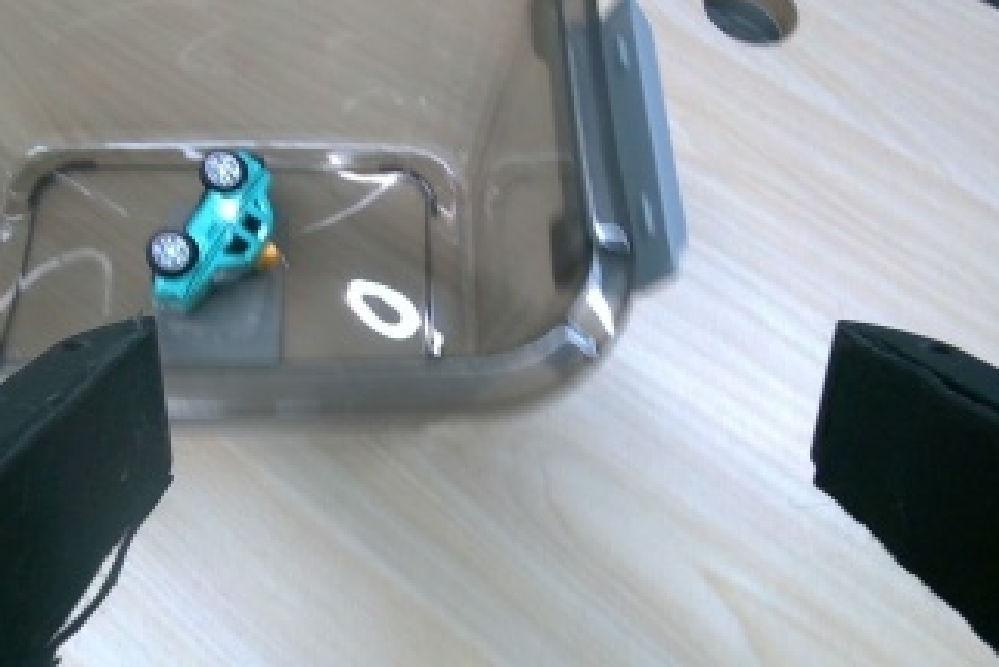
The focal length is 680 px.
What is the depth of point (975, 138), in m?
0.320
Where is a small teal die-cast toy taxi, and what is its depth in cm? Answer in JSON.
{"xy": [206, 255], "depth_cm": 25.8}
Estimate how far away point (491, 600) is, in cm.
23.6
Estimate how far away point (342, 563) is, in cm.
23.8
